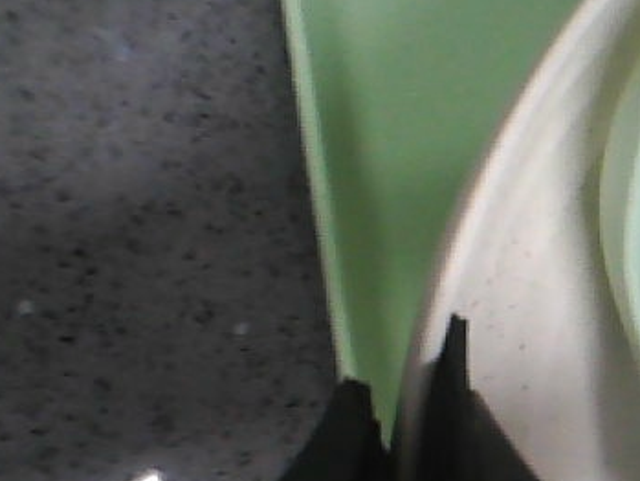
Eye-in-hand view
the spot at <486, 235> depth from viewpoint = 142 mm
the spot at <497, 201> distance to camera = 135 mm
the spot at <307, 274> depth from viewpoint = 218 mm
